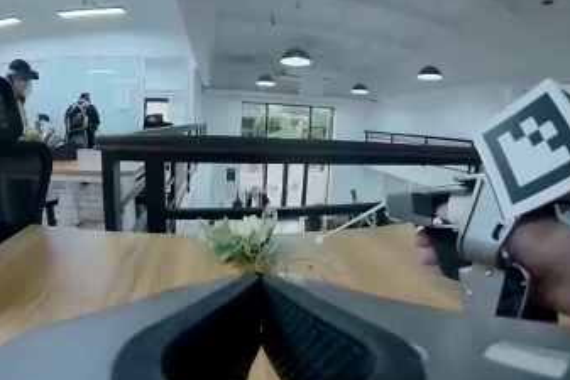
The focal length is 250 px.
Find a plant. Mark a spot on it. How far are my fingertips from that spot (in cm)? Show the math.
Where the fingertips would meet: pixel (284, 271), depth: about 11.0 cm
Plant: pixel (244, 237), depth: about 57.7 cm
Ahead = object depth - fingertip depth = 57.7 - 11.0 = 46.7 cm
Right of the fingertips: about -6.1 cm
Down from the fingertips: about 14.0 cm
Distance = sqrt(ahead^2 + right^2 + down^2) = sqrt(46.7^2 + (-6.1)^2 + 14.0^2) = 49.1 cm
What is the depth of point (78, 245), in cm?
56.2
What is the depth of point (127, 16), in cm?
450.3
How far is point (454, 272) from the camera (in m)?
0.174
